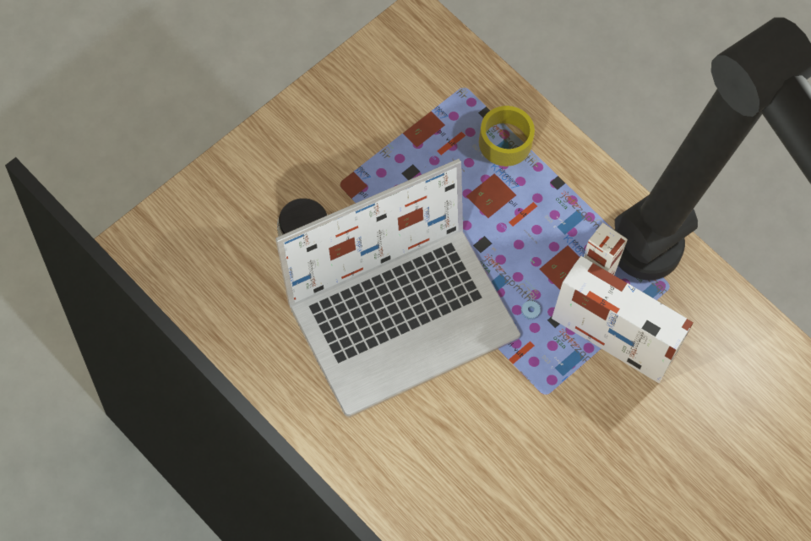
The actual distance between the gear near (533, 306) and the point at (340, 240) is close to 0.35 m.
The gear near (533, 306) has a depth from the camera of 2.72 m.
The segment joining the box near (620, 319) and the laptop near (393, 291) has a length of 0.39 m.
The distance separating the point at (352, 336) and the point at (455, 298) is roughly 0.18 m.
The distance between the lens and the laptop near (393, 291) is 2.72 m.
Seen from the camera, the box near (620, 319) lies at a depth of 2.57 m.
